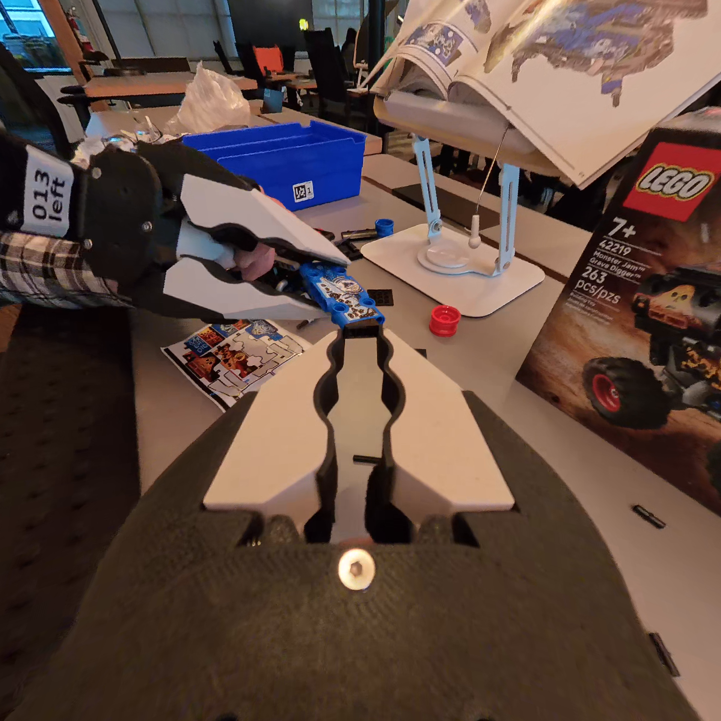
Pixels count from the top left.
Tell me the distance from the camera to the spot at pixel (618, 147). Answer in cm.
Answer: 19.6 centimetres
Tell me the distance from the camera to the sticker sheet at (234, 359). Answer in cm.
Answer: 30.4 centimetres
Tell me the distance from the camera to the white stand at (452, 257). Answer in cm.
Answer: 42.3 centimetres
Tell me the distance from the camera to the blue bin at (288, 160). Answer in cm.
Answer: 50.8 centimetres
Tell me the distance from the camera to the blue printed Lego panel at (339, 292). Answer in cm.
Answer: 15.4 centimetres
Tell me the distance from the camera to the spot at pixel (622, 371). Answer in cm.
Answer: 20.6 centimetres
